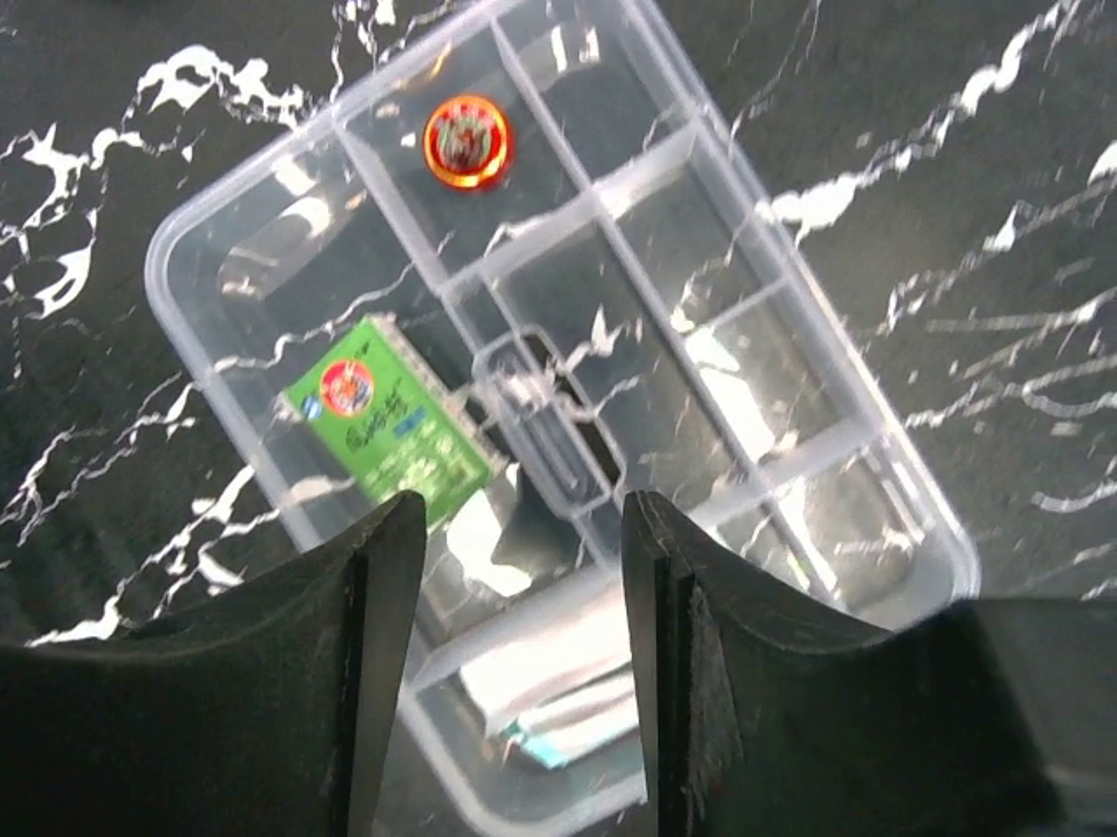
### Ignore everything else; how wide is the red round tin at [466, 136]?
roughly 2.6 centimetres

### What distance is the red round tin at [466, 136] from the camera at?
It's 19.2 centimetres away.

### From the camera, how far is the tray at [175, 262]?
21.4 centimetres.

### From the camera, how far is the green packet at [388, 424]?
The camera is 18.6 centimetres from the green packet at [388, 424].

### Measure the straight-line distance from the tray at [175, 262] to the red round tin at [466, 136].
Close to 10.2 centimetres.

